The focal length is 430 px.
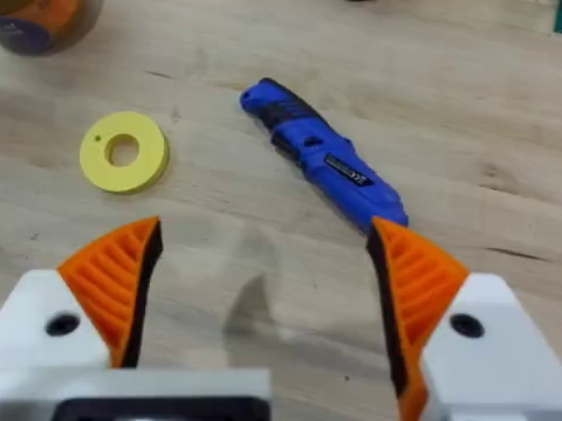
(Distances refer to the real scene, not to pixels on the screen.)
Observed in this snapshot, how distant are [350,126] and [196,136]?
16.6 cm

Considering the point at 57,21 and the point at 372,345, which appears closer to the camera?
the point at 372,345

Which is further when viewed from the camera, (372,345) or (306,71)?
(306,71)

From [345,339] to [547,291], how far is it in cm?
19.5

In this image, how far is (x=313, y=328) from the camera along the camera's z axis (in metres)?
0.409

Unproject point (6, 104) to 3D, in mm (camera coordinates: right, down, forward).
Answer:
(-312, -121, 466)

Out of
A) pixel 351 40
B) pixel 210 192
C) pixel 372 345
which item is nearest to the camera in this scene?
pixel 372 345

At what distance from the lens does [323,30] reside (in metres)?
0.491

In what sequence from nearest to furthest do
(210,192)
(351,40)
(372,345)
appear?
(372,345)
(210,192)
(351,40)

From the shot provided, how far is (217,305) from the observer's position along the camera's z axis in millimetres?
413

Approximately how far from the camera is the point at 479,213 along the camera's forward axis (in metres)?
0.439

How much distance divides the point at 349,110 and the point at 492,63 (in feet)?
0.545

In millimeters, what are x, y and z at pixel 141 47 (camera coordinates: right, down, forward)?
(-162, -190, 485)

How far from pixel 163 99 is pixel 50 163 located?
140 mm

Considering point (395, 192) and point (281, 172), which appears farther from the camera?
point (281, 172)

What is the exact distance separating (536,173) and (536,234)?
0.063m

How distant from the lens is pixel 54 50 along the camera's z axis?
1.585 feet

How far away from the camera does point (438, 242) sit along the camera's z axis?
43.1cm

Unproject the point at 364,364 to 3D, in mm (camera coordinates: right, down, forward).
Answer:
(76, 142, 402)

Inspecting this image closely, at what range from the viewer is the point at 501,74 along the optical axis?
1.567 ft

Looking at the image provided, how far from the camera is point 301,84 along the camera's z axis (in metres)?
0.474

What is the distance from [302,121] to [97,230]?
9.32 inches

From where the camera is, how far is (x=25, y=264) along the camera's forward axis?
42.1 cm
